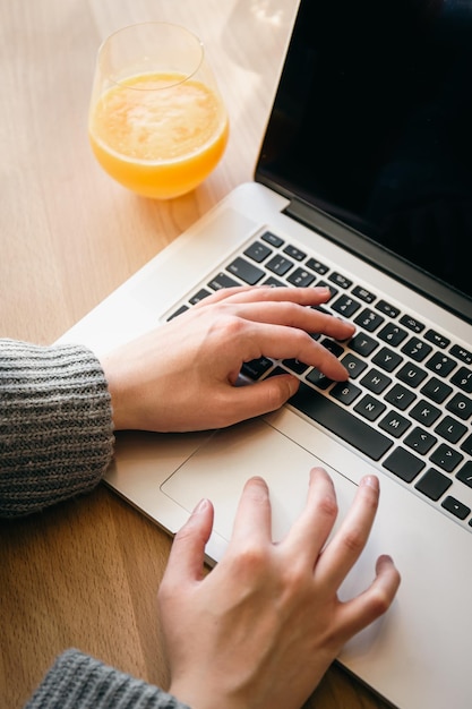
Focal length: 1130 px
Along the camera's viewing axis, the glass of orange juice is 724mm out.
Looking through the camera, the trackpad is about 637mm away.
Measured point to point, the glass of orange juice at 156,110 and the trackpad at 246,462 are 240mm apart.
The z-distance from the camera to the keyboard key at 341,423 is 649mm.
